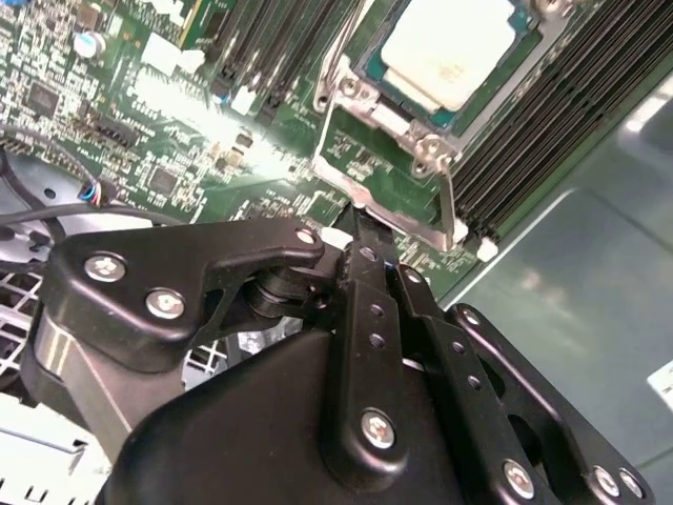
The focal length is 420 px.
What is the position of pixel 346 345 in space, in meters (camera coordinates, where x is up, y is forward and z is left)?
(-0.018, 0.078, -0.002)

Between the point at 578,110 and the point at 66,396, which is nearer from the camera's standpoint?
the point at 66,396

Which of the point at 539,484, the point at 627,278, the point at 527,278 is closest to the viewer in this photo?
the point at 539,484

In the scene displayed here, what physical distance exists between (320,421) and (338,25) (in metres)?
0.154

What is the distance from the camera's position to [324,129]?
0.186 metres

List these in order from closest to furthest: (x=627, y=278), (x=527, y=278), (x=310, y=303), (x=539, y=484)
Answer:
(x=539, y=484) → (x=310, y=303) → (x=627, y=278) → (x=527, y=278)

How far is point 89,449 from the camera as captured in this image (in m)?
0.179

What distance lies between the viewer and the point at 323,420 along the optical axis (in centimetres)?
6.6

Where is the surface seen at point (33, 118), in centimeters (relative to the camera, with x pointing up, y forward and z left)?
(5.8, 18.2, 13.3)

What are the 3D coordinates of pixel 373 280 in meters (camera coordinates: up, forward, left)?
(-0.008, 0.112, -0.010)

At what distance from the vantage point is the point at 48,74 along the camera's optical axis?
173mm

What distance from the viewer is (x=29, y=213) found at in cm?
18.7

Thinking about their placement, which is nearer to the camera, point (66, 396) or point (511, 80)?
point (66, 396)

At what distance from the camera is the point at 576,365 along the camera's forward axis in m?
0.156

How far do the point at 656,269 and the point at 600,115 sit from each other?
0.257 feet

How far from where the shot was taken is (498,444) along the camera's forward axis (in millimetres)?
71

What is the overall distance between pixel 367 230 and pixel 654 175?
0.122m

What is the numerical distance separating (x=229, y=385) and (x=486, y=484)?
0.042 m

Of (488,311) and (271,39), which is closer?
(271,39)

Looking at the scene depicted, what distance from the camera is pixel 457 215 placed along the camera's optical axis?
203mm

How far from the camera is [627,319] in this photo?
149 mm

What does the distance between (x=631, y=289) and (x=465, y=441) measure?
4.76 inches

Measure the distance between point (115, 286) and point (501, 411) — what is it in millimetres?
74
